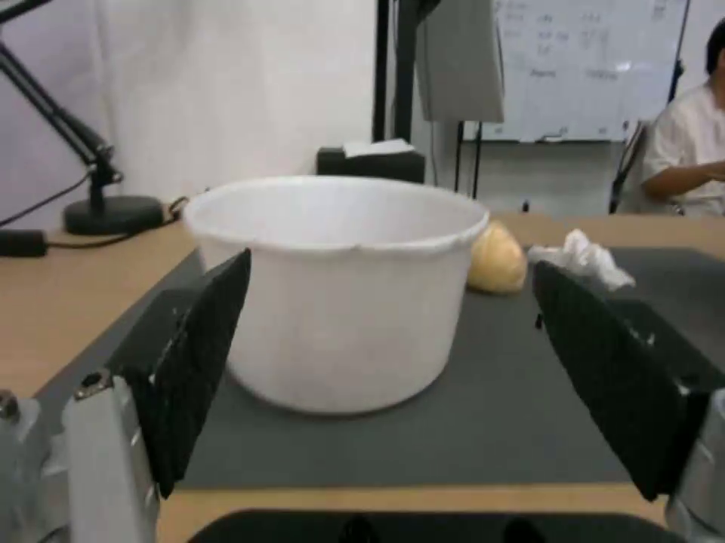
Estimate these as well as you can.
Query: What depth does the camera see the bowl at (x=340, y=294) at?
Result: Around 20.9 centimetres.
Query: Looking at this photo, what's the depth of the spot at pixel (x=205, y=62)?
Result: Around 77.8 centimetres.
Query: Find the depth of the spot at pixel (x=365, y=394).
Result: Around 24.0 centimetres.
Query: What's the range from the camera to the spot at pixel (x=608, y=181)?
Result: Around 307.5 centimetres.
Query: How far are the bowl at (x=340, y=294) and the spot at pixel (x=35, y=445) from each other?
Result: Around 14.9 centimetres.
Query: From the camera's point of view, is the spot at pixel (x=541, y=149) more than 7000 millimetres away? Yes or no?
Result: No.
